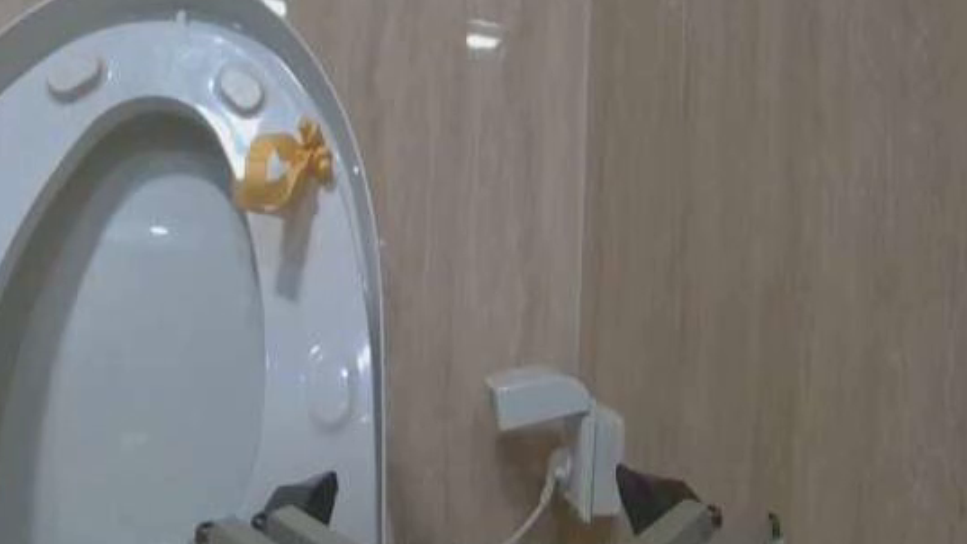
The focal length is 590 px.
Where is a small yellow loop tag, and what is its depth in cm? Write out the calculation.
Position in the image: (305, 157)
Endpoints: (234, 188), (327, 148)
Span in pixels = √((327 − 234)² + (188 − 148)²) = 101 px
Physical span ≈ 7.3 cm
Distance = focal length × physical span / span in pixels = 590 × 7.3 / 101 = 42.6 cm
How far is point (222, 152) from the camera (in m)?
0.484
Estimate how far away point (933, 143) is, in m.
0.355
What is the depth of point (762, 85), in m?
0.520
